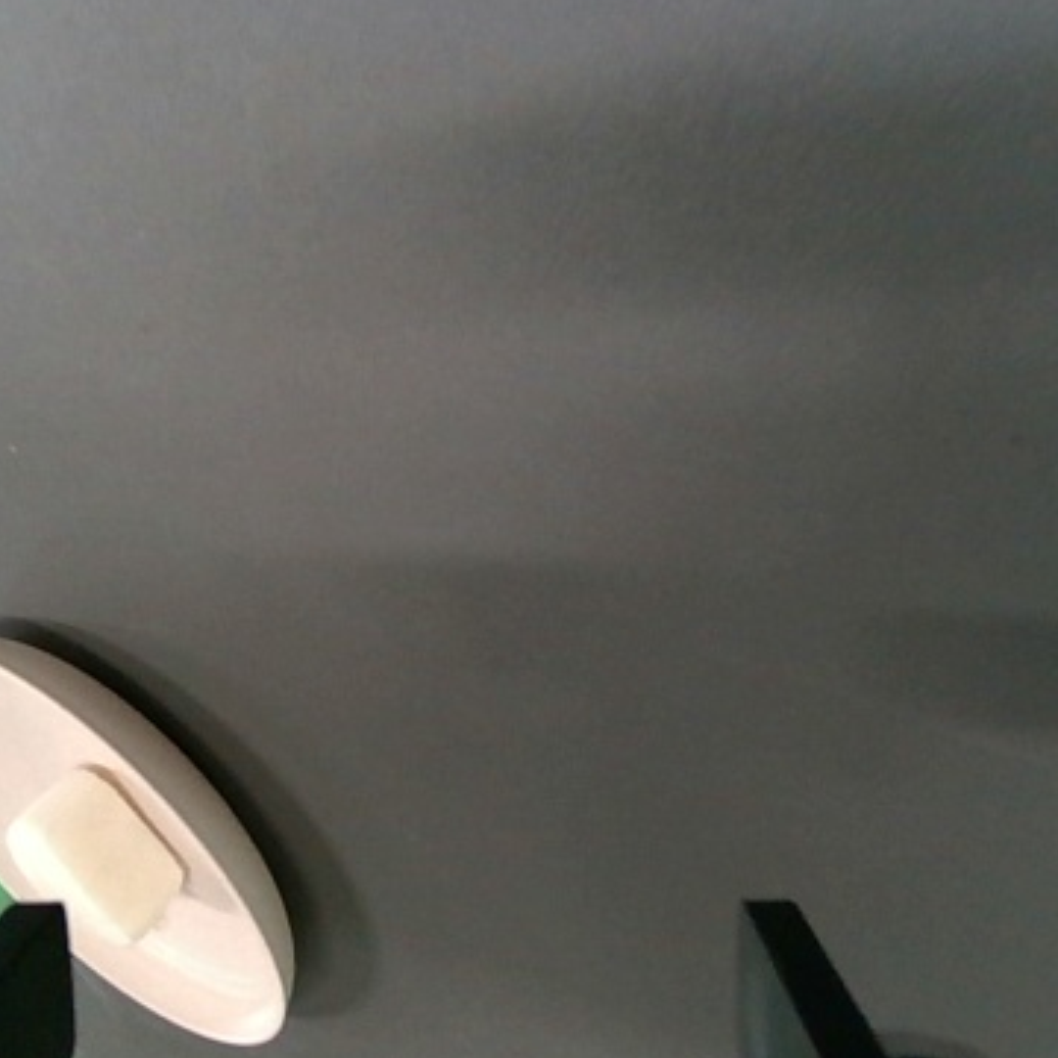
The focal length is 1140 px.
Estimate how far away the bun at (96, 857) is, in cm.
42.1
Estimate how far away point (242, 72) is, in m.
0.212
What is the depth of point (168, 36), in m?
0.217
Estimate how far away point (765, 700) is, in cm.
22.9
